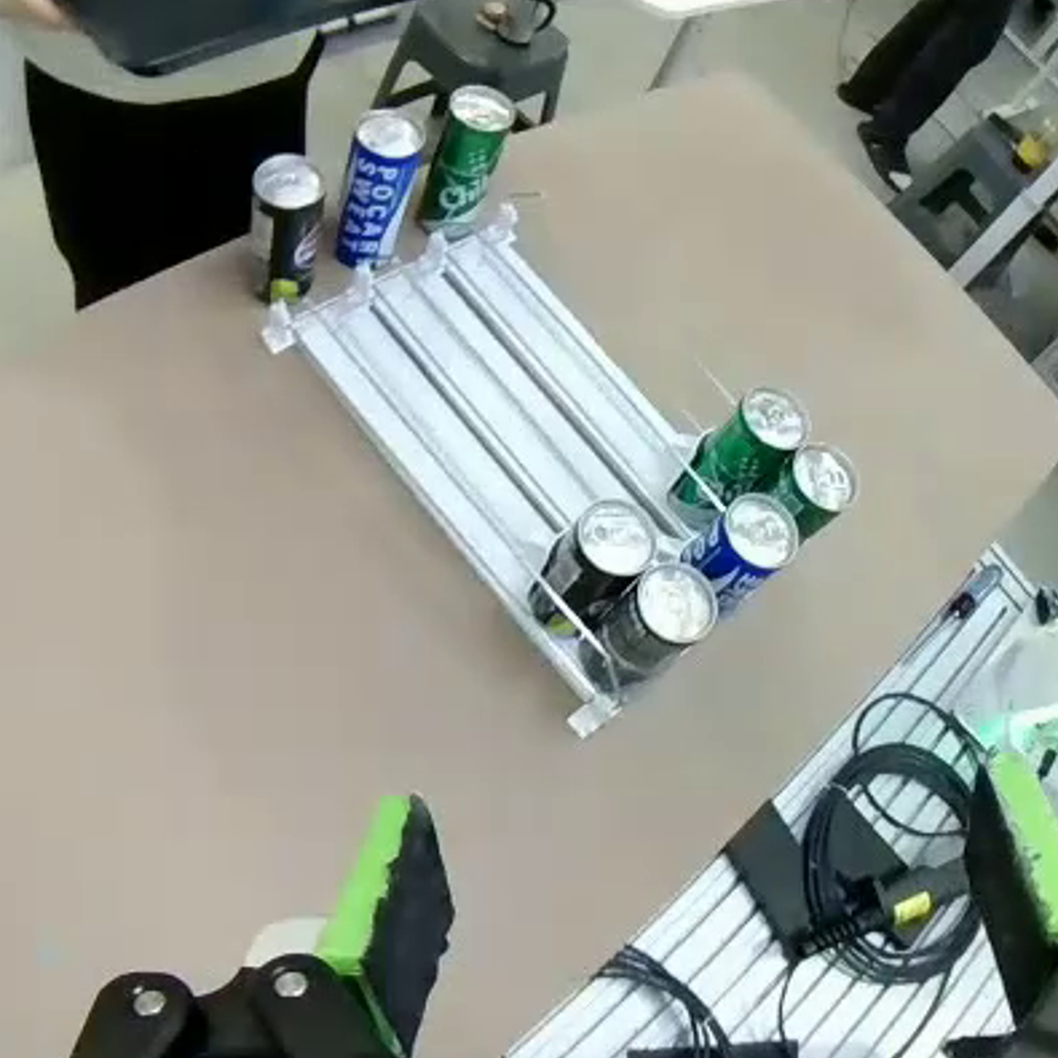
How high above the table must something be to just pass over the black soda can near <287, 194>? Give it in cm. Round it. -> It reaches 11 centimeters.
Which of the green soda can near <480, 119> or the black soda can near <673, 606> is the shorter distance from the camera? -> Should be the black soda can.
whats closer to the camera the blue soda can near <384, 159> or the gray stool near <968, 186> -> It looks like the blue soda can is nearer.
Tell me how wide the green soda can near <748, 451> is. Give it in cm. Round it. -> About 5 centimeters.
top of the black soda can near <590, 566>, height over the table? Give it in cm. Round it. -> It reaches 13 centimeters.
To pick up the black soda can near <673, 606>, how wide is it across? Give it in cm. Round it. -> Something like 5 centimeters.
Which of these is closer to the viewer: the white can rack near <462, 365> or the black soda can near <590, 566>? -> Closer: the black soda can
